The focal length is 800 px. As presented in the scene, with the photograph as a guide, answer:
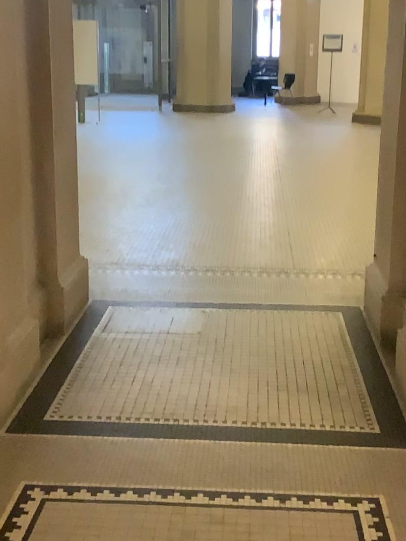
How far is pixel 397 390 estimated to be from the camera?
142 inches

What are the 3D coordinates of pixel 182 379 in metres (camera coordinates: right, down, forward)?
(-0.09, 0.49, 3.73)

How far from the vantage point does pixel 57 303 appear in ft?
13.5

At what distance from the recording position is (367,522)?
2637 millimetres

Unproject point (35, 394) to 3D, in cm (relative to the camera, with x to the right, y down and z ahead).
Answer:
(-73, 53, 355)

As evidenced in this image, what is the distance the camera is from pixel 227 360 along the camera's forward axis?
3938 millimetres

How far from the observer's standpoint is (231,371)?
381 centimetres

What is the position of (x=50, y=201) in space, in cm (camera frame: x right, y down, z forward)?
(-75, -34, 394)

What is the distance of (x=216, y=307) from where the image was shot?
4.62 metres

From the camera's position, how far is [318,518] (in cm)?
265

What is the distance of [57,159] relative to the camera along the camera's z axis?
4144 mm

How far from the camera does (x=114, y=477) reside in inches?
114
